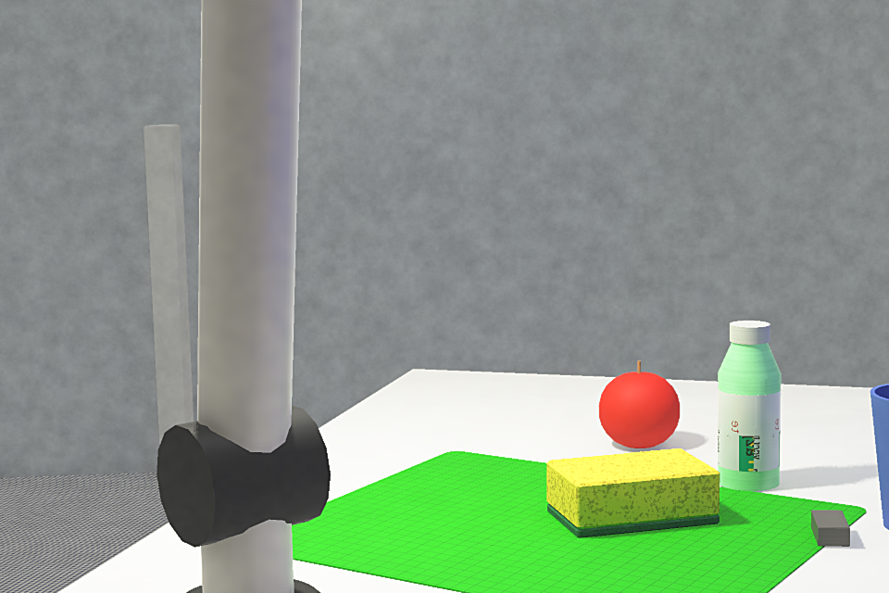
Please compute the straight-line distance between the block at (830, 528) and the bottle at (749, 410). 5.8 inches
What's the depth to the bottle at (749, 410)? 46.6 inches
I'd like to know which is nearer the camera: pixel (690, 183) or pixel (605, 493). pixel (605, 493)
